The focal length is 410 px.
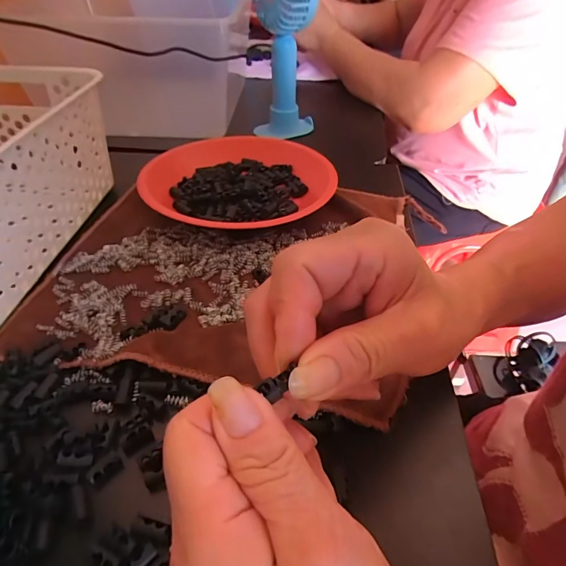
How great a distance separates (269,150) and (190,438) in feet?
1.31

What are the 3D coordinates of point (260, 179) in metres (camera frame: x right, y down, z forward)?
(-0.024, -0.112, 0.444)

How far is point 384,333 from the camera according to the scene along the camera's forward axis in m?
0.16

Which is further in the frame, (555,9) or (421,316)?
(555,9)

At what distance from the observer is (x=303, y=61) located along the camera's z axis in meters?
0.78

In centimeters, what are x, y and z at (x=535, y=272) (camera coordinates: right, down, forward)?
(16.0, -0.6, 25.8)

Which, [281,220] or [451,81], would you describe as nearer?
[281,220]

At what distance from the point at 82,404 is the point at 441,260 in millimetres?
875

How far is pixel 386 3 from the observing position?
38.11 inches

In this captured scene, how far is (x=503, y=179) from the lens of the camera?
2.560 feet

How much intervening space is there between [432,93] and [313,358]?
57.9cm

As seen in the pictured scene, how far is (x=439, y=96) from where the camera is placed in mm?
598

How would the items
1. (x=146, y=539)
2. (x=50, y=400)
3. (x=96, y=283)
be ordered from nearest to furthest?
1. (x=146, y=539)
2. (x=50, y=400)
3. (x=96, y=283)

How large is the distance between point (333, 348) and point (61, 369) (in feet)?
0.69

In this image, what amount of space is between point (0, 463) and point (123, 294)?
0.14 m

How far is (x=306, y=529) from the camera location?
0.12 meters

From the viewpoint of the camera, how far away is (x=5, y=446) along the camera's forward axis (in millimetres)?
233

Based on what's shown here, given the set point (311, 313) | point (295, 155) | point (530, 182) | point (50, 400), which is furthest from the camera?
point (530, 182)

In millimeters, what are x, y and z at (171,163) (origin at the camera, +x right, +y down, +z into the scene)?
(-121, -129, 443)

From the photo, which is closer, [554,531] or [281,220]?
[554,531]

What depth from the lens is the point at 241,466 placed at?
0.431 feet

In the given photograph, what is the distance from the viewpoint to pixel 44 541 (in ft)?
0.65

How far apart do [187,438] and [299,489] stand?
4.0cm
